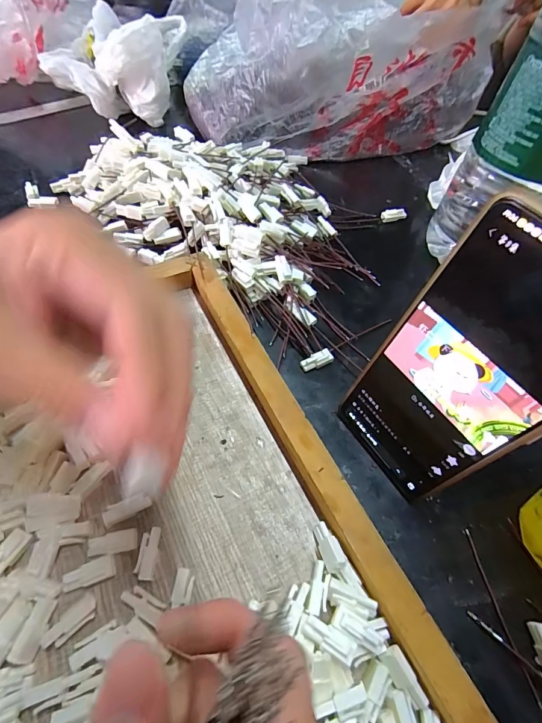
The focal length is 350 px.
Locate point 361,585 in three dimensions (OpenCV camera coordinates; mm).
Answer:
(49, 121, 191)

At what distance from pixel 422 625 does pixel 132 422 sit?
175mm

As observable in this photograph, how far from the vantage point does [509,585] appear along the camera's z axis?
0.683 feet

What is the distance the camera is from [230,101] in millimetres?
411

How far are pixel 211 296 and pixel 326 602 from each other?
0.218m

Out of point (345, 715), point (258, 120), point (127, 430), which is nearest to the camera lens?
point (127, 430)

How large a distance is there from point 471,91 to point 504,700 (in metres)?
0.638

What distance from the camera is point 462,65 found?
464 mm

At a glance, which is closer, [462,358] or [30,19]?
[462,358]

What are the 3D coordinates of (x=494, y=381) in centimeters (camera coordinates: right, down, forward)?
(10.1, 0.9, 16.0)

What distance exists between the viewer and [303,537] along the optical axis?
209 mm

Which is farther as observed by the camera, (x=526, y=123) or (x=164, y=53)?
(x=164, y=53)

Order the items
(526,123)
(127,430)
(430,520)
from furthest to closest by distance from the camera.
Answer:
(526,123), (430,520), (127,430)

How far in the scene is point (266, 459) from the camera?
0.232 metres

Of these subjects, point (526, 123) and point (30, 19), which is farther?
point (30, 19)

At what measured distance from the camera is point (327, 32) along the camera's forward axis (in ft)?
1.207

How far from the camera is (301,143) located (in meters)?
0.442

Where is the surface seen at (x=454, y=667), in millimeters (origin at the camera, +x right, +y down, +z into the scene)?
(86, 144, 167)

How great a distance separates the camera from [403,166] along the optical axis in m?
0.472

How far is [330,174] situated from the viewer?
0.464 m

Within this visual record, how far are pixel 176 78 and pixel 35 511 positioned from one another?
620 mm

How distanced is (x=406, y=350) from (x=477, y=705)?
16.6cm
